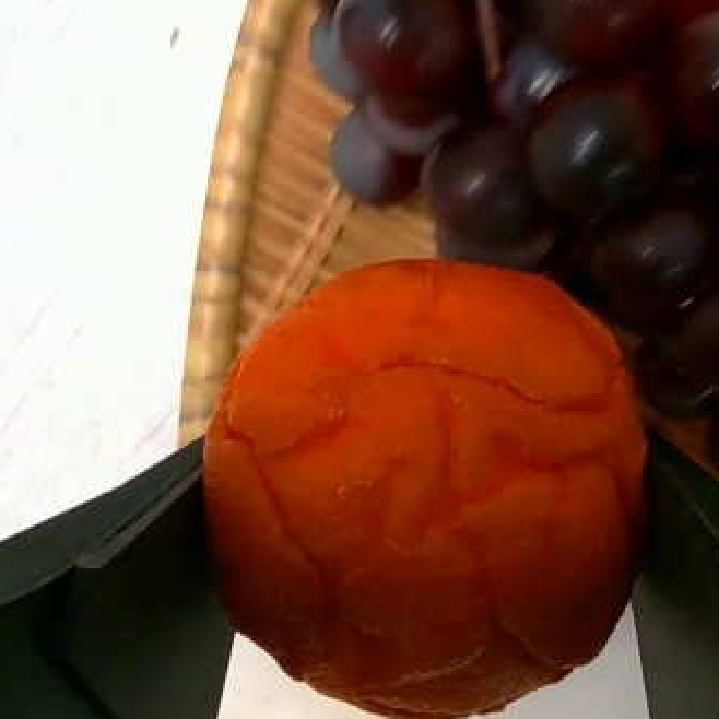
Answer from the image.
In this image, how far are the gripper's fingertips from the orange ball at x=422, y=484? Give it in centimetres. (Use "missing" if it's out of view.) 4.6 centimeters
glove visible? no
